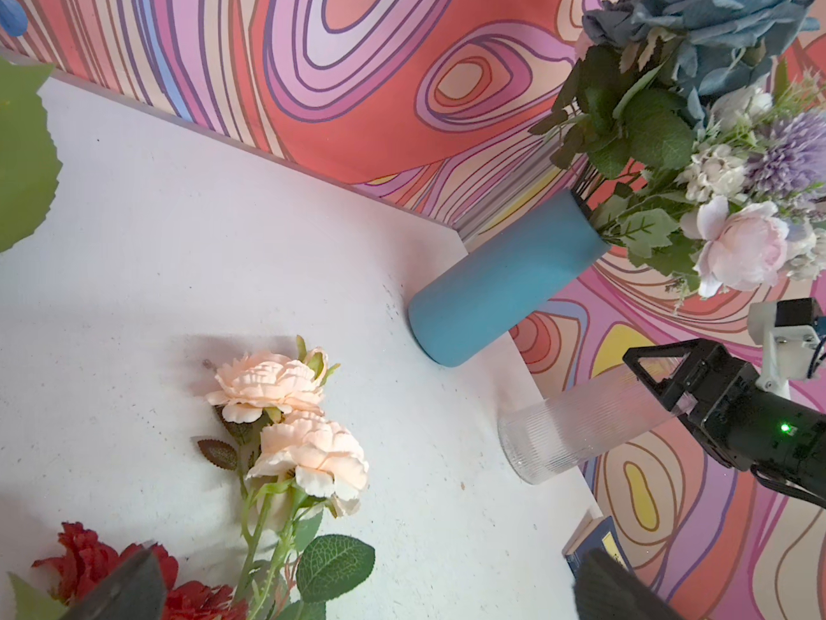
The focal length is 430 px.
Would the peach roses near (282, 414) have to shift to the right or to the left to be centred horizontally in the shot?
right
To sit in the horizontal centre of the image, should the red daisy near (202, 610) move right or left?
right
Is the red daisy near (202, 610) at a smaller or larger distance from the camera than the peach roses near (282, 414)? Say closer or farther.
closer
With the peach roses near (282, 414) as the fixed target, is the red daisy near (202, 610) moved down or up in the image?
up
